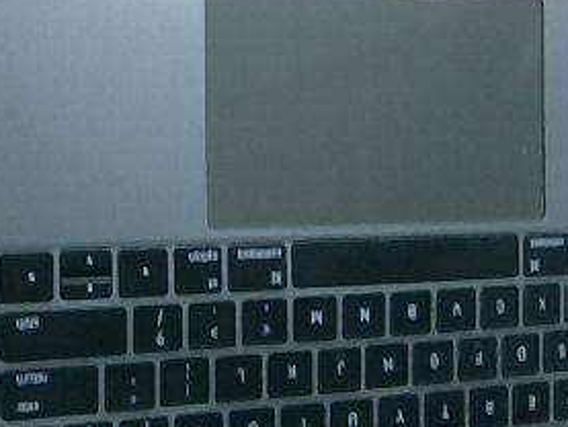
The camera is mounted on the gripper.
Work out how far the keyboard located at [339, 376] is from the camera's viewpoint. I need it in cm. The keyboard located at [339, 376] is at a depth of 34.4 cm.
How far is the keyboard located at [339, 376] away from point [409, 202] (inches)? The distance from the keyboard located at [339, 376] to point [409, 202] is 2.7 in.
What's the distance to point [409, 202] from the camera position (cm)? Point [409, 202] has a depth from the camera of 35.3 cm.
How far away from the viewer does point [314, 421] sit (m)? Along the camera's viewing axis, point [314, 421] is 0.341 m out.
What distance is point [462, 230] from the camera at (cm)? From where the picture was taken, point [462, 230] is about 36.2 cm away.
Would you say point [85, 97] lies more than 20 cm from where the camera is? yes
